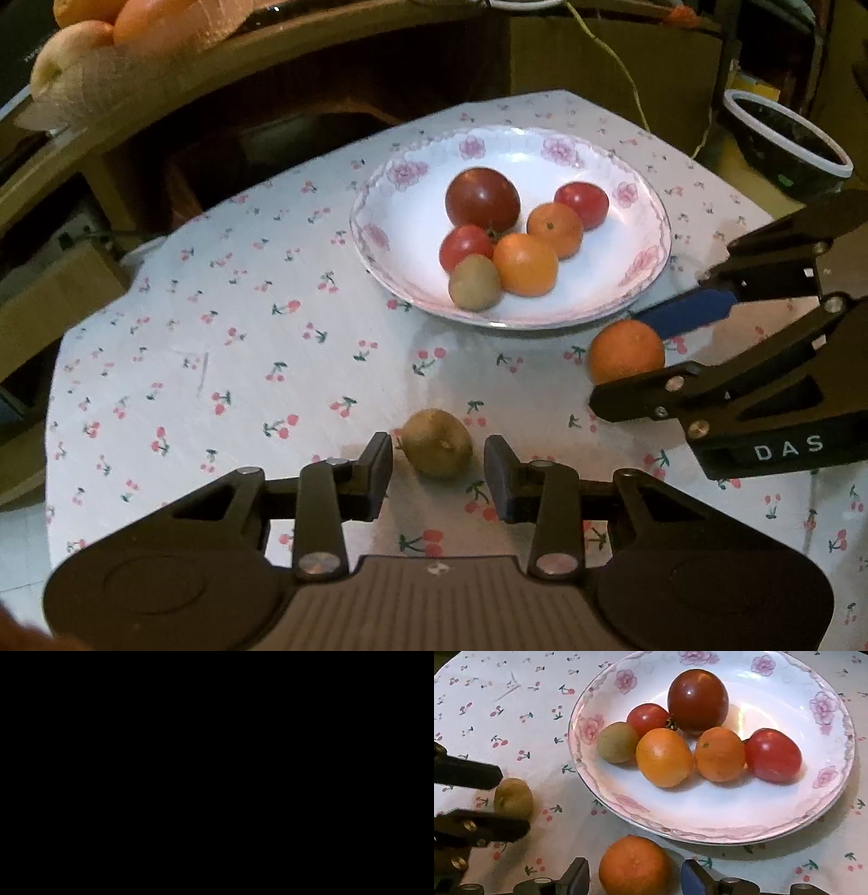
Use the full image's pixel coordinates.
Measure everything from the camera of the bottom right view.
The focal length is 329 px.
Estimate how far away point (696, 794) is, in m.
0.19
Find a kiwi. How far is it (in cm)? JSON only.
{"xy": [617, 743], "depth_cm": 19.2}
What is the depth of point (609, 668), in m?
0.24
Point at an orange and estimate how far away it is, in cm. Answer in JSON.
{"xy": [635, 871], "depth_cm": 14.3}
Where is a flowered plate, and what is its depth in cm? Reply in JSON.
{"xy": [833, 705], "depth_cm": 18.9}
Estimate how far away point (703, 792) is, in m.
0.19
